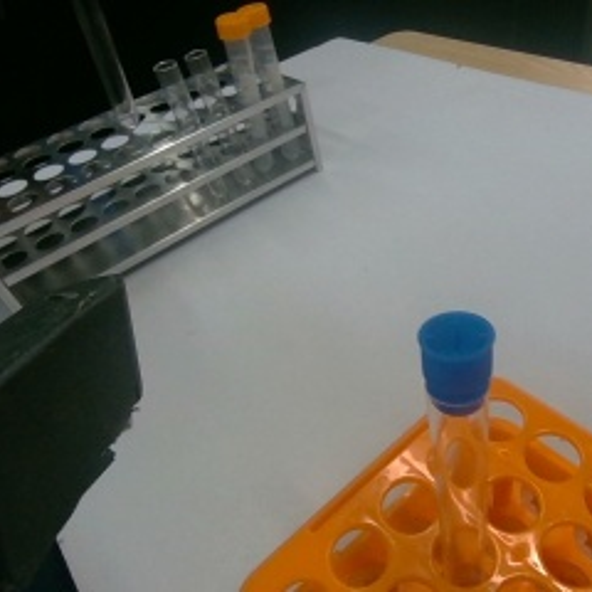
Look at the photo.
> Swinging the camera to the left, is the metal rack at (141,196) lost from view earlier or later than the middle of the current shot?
Later
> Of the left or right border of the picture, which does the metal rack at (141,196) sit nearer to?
Left
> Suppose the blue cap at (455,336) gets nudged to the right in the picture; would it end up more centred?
No
